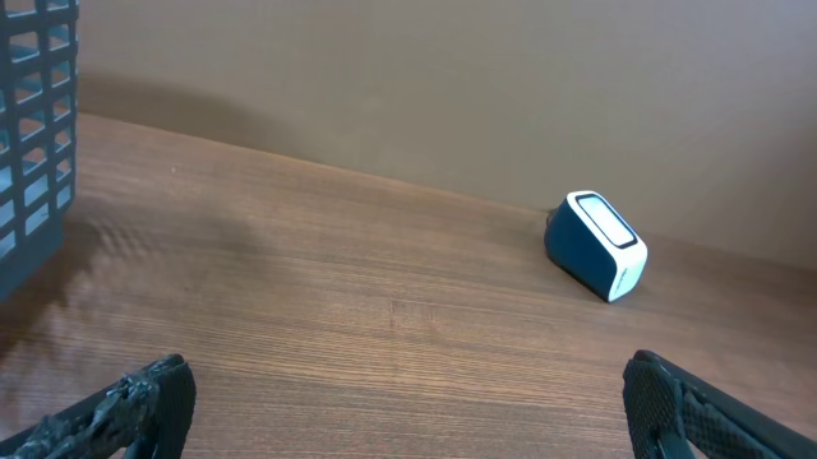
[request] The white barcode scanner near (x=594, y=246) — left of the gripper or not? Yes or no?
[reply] No.
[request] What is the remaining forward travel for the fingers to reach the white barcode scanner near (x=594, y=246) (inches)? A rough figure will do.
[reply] 14 inches.
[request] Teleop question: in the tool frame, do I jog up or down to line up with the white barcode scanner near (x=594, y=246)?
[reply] Down.
